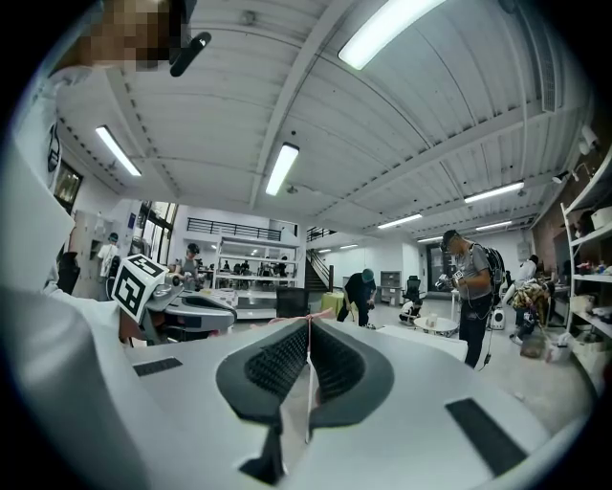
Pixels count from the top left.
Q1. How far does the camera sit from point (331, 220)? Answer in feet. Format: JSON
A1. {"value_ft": 16.6}

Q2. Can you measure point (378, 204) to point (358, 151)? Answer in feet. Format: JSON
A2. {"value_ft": 6.5}

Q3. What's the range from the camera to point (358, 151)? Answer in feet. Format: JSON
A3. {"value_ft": 6.5}

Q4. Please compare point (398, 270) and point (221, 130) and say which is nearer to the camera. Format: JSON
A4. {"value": "point (221, 130)"}

